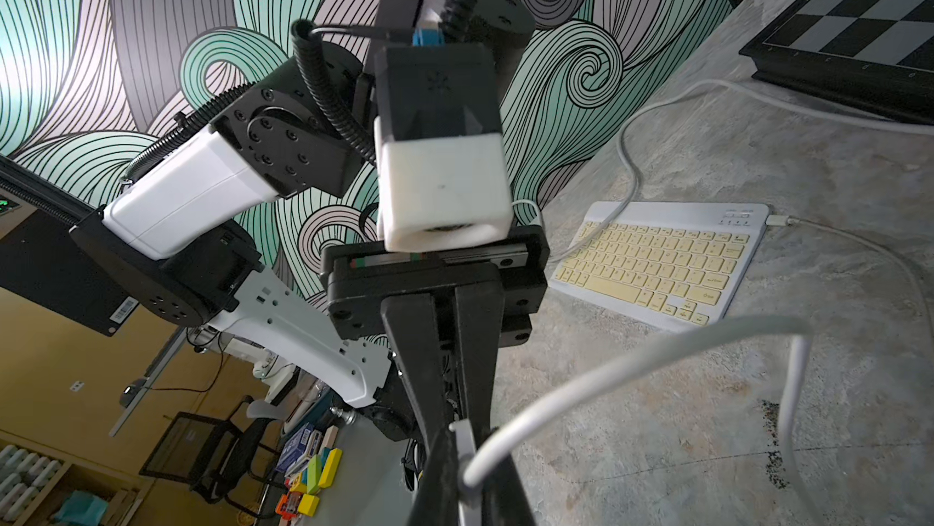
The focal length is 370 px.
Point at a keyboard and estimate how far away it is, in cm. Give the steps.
Position in the image: (661, 267)
Endpoints: (633, 317), (675, 202)
Apparent span = √((675 − 633)² + (317 − 202)²) = 122 px
True span ≈ 14.7 cm
Depth = focal length × true span ÷ apparent span = 370 × 14.7 ÷ 122 = 44.6 cm
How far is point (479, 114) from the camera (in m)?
0.101
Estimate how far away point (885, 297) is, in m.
0.266
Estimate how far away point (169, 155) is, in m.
0.248
